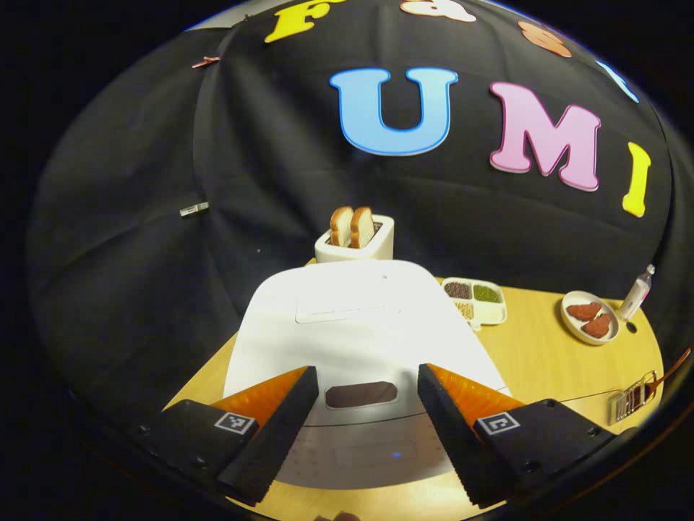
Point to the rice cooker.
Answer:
(356, 340)

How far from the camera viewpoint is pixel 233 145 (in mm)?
598

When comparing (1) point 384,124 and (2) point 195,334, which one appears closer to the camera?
(1) point 384,124

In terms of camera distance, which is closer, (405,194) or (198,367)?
(405,194)

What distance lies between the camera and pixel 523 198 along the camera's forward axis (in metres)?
0.448

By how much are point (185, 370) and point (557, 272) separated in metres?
1.387

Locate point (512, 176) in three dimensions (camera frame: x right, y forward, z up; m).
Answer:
(0.410, 0.435, 0.246)

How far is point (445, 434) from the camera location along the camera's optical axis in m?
0.074

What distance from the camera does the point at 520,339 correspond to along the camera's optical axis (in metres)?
0.367

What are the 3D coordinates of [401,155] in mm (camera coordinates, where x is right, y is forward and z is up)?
(131, 514, 301)

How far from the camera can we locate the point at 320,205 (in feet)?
2.133

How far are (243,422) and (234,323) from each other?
0.951m

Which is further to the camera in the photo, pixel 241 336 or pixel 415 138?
pixel 415 138

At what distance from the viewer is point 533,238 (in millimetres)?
482

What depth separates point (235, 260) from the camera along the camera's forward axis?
2.588 ft

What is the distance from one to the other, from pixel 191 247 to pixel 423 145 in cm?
79.7

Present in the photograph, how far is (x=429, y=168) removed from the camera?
51.1 centimetres

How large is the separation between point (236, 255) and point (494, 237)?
0.842 metres
